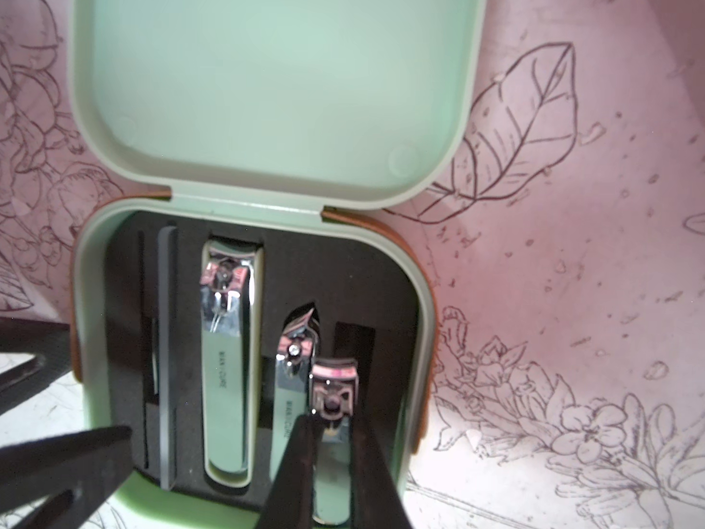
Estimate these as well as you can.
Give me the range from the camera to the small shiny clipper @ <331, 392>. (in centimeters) 9.2
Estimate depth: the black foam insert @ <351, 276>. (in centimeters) 9.4
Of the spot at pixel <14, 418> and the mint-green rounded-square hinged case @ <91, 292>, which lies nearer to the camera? mint-green rounded-square hinged case @ <91, 292>
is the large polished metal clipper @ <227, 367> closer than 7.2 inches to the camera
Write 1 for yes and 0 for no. 1
